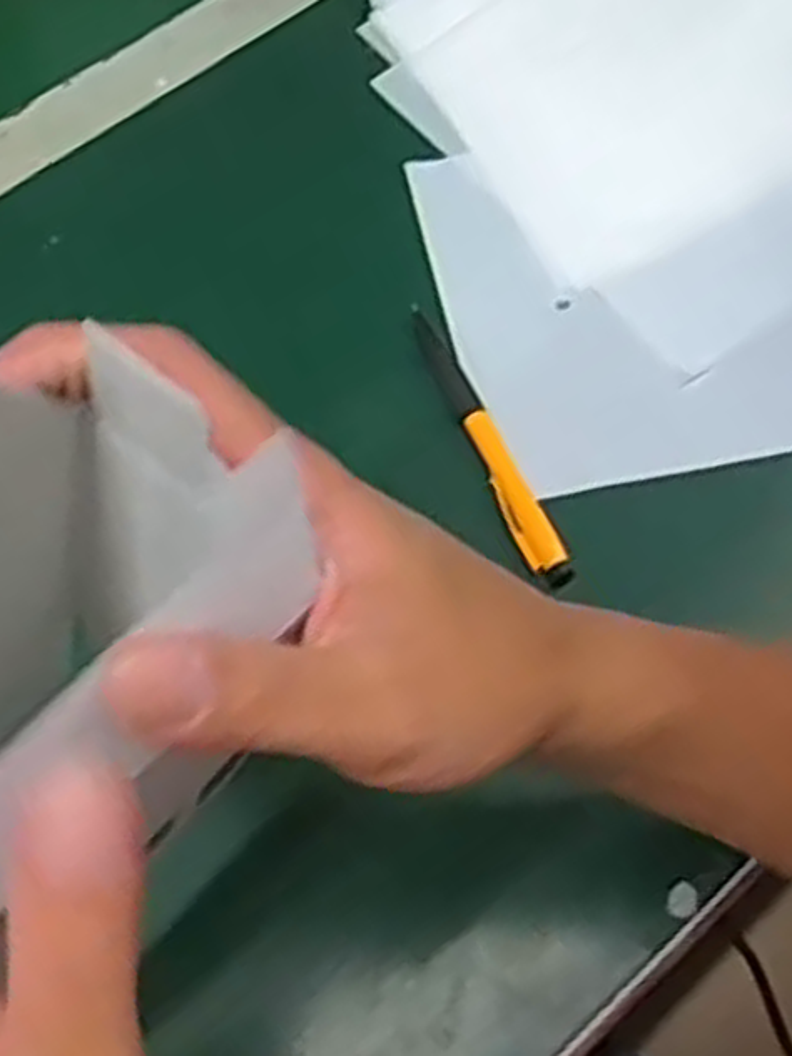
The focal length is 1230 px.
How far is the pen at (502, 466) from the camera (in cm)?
45.7
